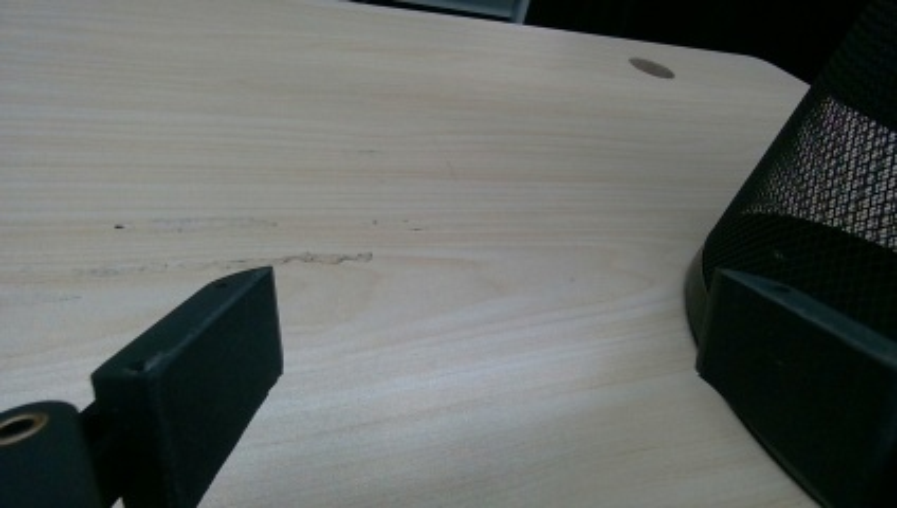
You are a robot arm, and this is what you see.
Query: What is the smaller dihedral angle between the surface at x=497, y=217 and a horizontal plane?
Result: about 0°
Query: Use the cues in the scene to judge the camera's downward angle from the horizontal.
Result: about 42°
